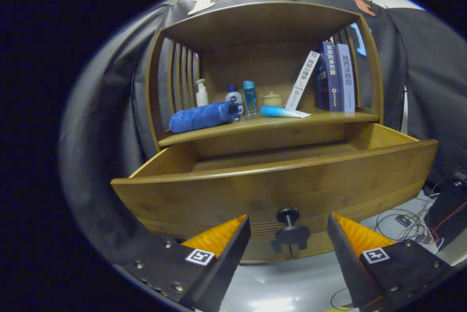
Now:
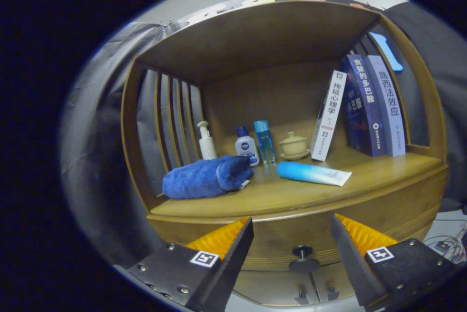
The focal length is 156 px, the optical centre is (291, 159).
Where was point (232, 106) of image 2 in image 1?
[225, 70]
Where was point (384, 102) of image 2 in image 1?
[342, 75]
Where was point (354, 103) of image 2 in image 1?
[321, 75]
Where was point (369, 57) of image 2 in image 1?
[338, 45]
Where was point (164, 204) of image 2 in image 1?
[170, 137]
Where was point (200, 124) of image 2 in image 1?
[199, 81]
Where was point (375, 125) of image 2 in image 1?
[333, 90]
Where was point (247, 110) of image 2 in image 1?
[238, 73]
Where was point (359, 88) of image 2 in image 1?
[326, 64]
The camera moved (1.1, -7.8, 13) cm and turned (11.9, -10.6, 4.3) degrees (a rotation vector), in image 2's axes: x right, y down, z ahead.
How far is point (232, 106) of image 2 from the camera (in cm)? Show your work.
Same point in image 1: (225, 70)
Lens distortion: too large to triangulate
Depth ≈ 47.8 cm
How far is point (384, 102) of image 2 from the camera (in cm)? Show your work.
Same point in image 1: (342, 75)
Lens distortion: too large to triangulate
Depth ≈ 24.6 cm
